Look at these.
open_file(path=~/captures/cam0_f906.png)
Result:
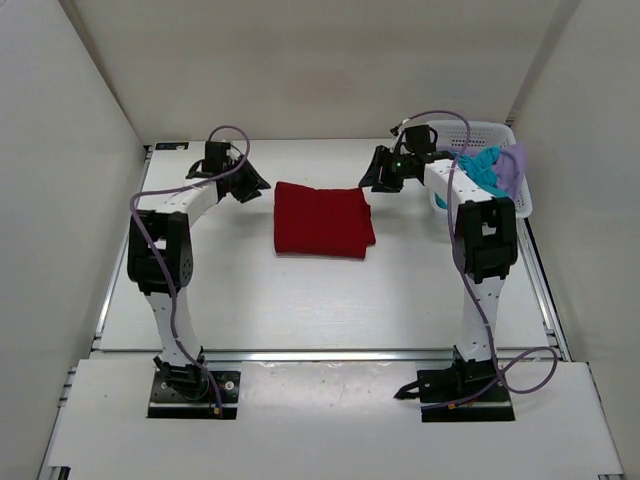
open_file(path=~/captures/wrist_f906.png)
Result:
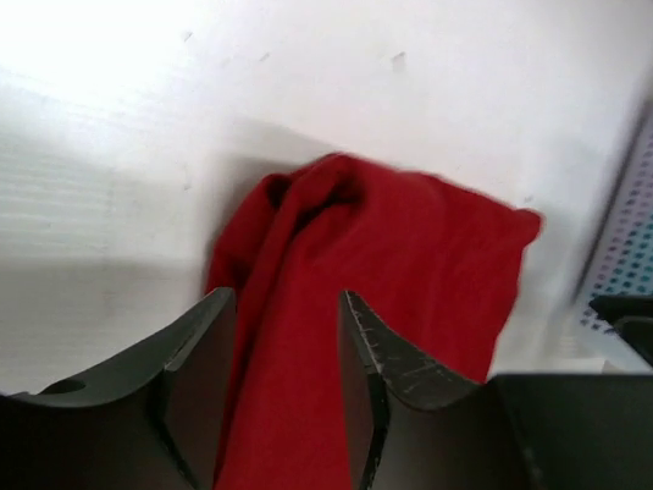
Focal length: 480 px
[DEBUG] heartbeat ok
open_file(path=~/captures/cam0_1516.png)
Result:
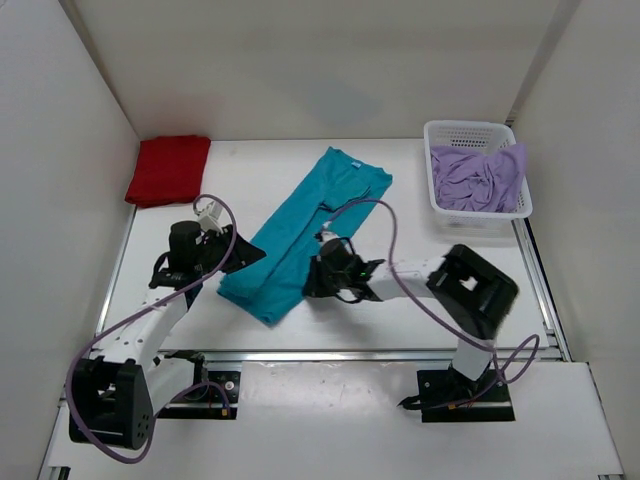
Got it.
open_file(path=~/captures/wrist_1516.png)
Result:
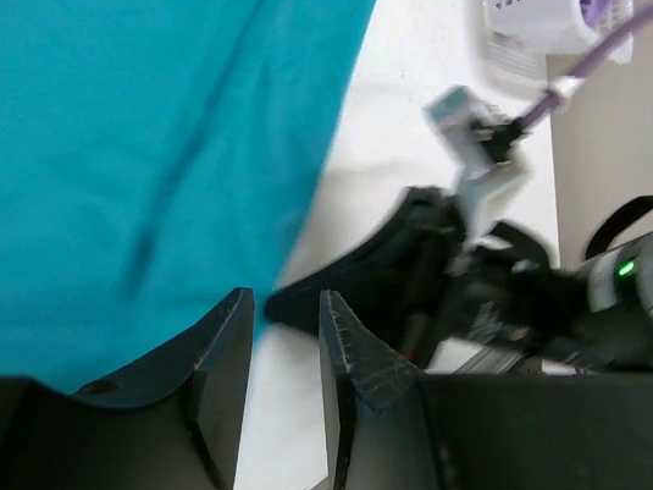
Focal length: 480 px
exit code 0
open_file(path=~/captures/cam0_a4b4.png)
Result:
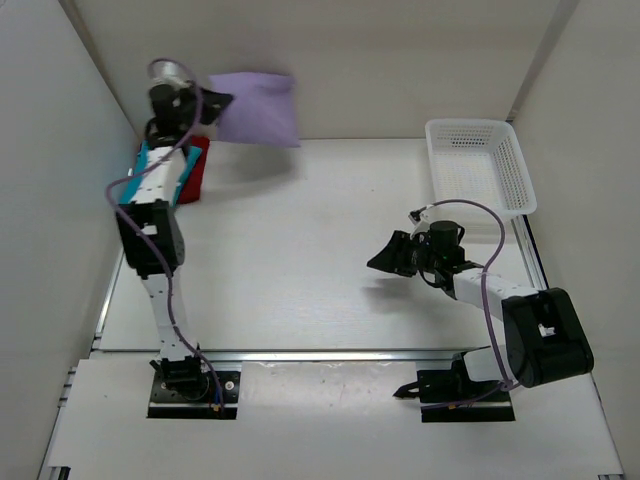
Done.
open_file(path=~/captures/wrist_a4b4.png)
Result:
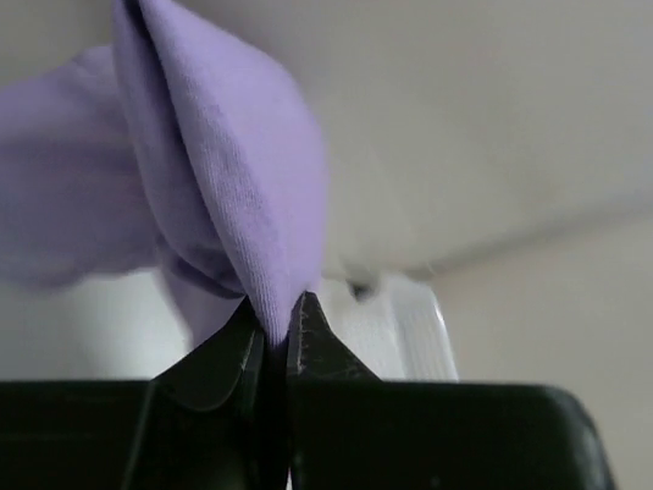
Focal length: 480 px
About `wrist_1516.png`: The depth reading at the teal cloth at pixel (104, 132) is 0.230 m.
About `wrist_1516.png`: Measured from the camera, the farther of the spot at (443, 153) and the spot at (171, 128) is the spot at (443, 153).
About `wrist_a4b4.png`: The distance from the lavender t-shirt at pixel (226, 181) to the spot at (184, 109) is 0.020 m.
